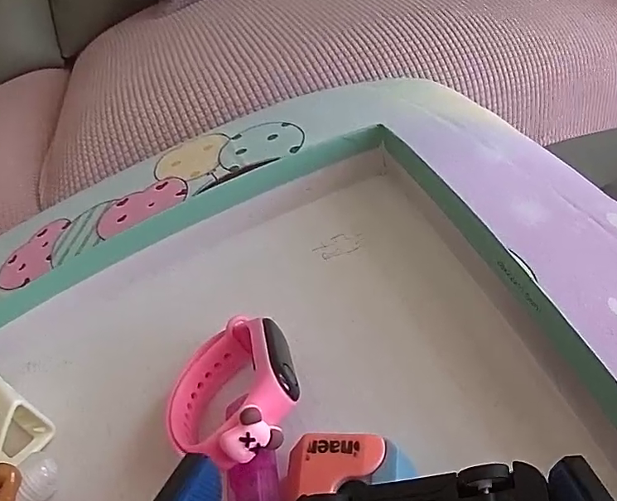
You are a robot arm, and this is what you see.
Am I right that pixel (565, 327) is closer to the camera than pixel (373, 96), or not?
yep
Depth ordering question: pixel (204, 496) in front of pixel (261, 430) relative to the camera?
yep
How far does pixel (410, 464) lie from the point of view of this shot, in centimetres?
15.0
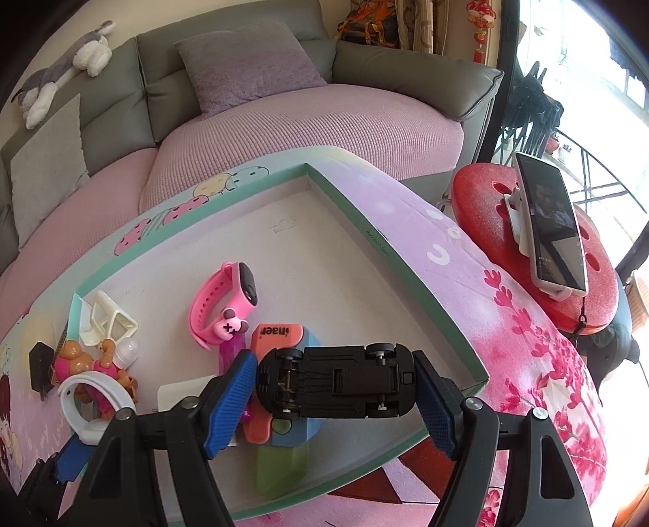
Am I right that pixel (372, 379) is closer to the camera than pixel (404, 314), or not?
yep
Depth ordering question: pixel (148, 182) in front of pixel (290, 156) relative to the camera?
nope
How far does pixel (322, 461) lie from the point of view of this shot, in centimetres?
11.6
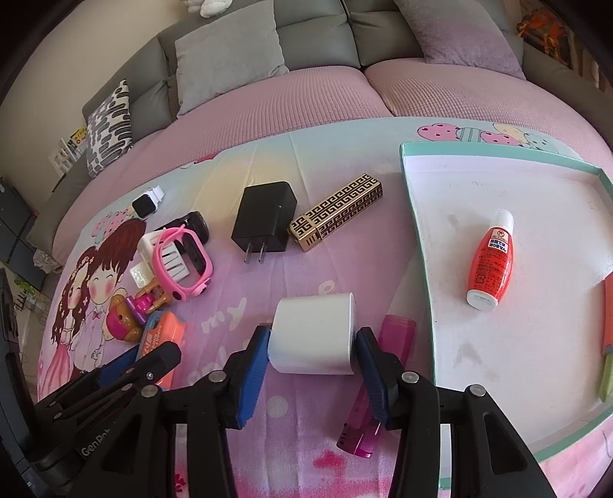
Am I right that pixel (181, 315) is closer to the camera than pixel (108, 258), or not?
yep
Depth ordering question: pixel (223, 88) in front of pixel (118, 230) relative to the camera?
nope
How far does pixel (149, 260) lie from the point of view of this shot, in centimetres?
16.9
